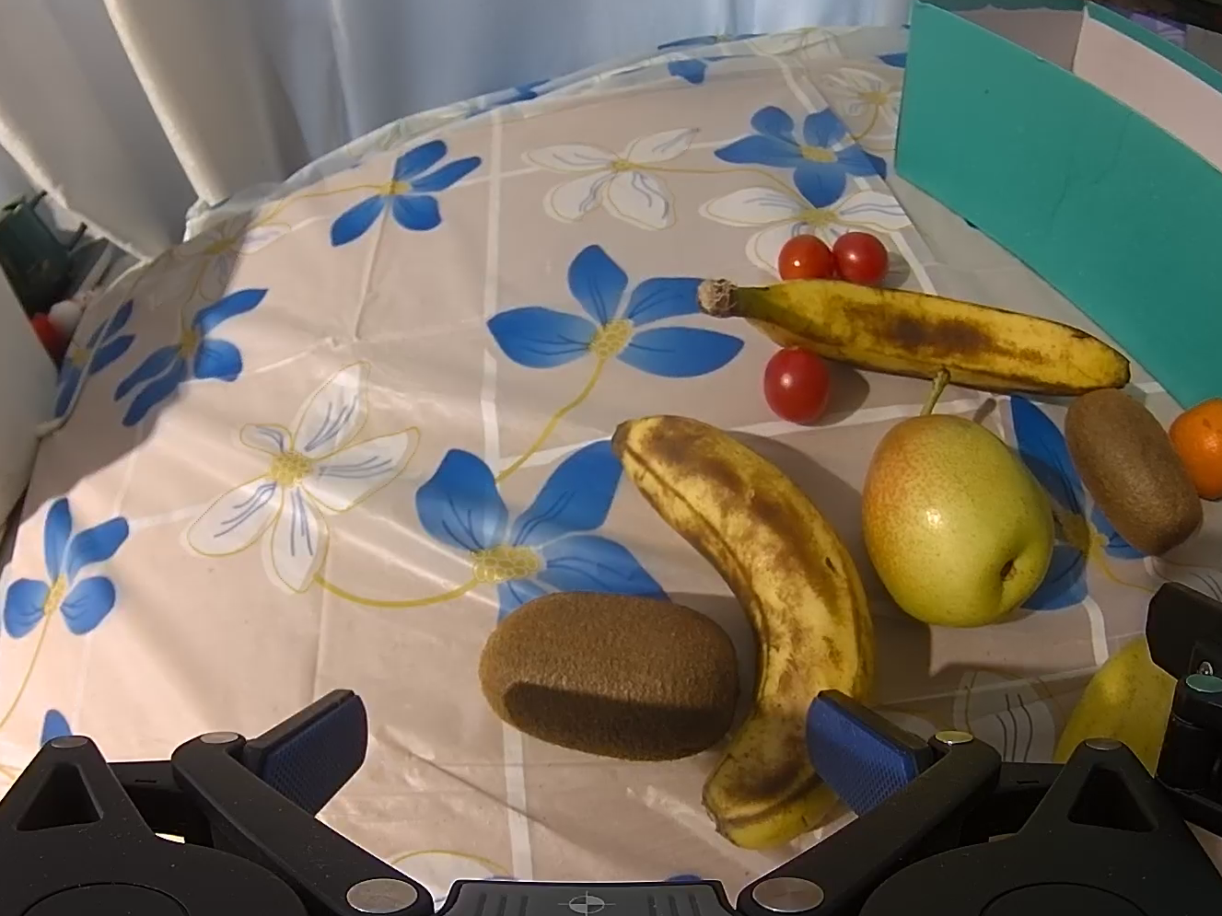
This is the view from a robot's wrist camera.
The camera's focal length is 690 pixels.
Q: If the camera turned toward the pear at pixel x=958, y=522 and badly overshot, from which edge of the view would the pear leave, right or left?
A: Left.
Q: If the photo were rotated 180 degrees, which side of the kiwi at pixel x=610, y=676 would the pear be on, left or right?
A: Left.
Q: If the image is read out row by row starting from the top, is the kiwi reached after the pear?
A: Yes.
